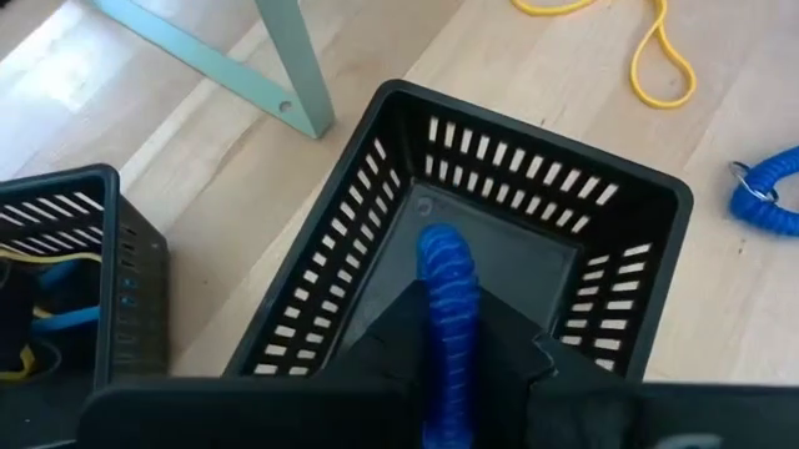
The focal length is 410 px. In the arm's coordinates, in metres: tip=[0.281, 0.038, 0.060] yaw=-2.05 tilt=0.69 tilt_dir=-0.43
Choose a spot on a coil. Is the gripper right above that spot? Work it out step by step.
Coil: at (443, 313)
Going straight down, the gripper lands at: (440, 298)
Offset right in the picture ≈ -0.001 m
Offset up in the picture ≈ -0.007 m
Picture right, in the arm's axes = (cos(yaw), sin(yaw)) = (cos(-2.05), sin(-2.05)) = (-0.461, -0.887)
Picture up, in the arm's axes = (-sin(yaw), cos(yaw)) = (0.887, -0.461)
Move = offset right × picture right + offset up × picture up = -0.001 × (-0.461, -0.887) + (-0.007) × (0.887, -0.461) = (-0.006, 0.004) m
New position = tip + move = (0.281, 0.038) + (-0.006, 0.004) = (0.275, 0.042) m
Distance to move = √((-0.006)² + 0.004²) = 0.007 m
Lined up (within 0.02 m)? 0.007 < 0.02, so yes
